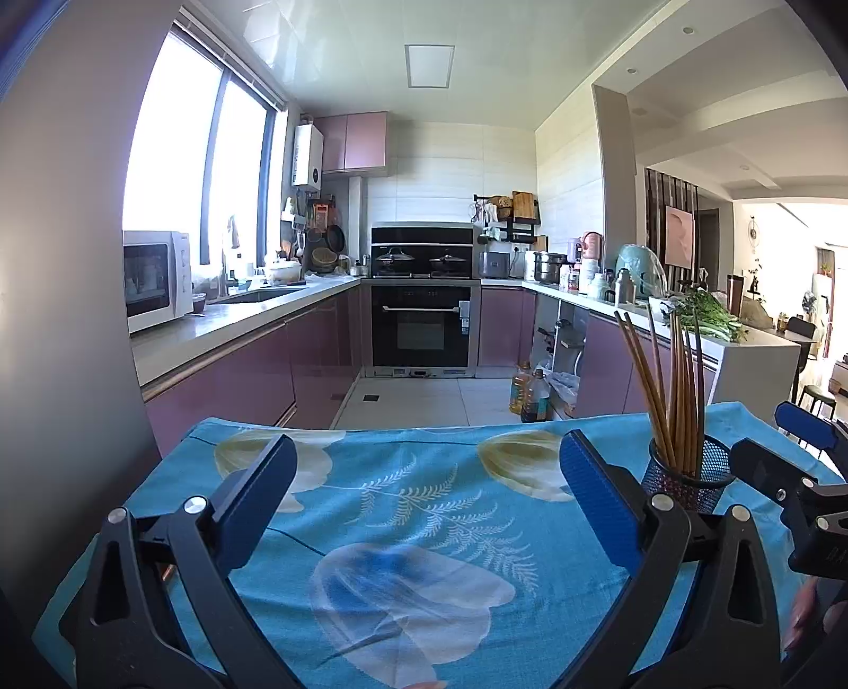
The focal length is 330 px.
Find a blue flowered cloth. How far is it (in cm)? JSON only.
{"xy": [422, 558], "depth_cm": 22.2}
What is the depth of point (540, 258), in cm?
214.9
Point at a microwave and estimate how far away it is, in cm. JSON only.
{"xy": [157, 259], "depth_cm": 59.2}
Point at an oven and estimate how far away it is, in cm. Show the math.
Position in the image: (425, 324)
Edges: (365, 327), (478, 328)
Size in pixels = √((478 - 365)² + (328 - 327)²) = 113 px
Physical size ≈ 86.0 cm
Distance = focal length × physical size / size in pixels = 330 × 86.0 / 113 = 251.2 cm
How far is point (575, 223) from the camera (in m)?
2.051
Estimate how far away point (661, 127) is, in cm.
182.5
